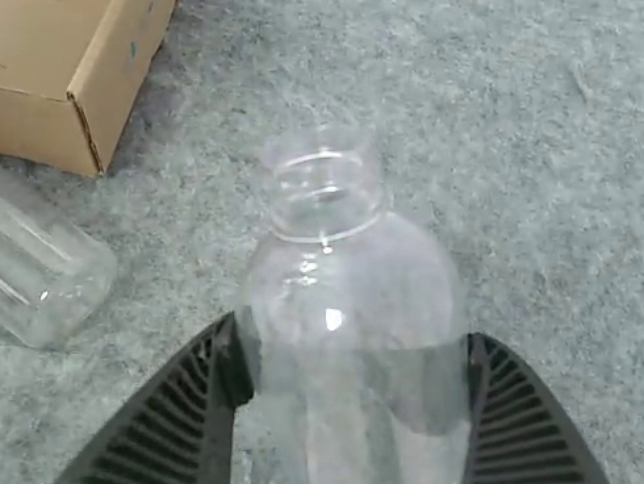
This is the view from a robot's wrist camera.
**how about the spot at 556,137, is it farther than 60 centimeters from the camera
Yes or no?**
No.

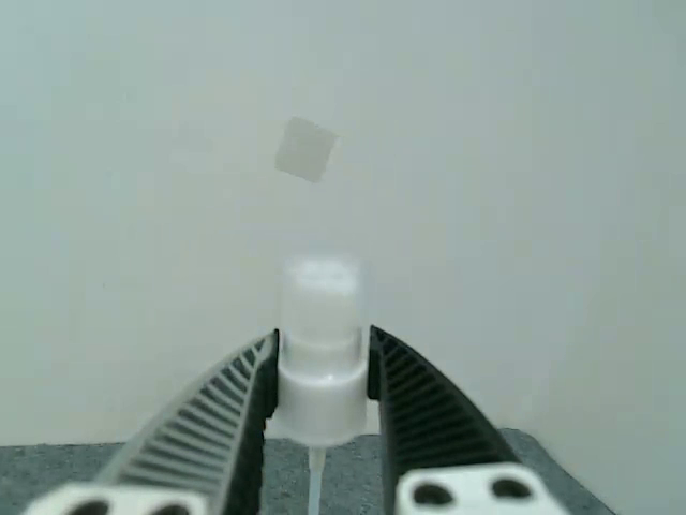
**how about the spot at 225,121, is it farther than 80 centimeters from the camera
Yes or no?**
No.

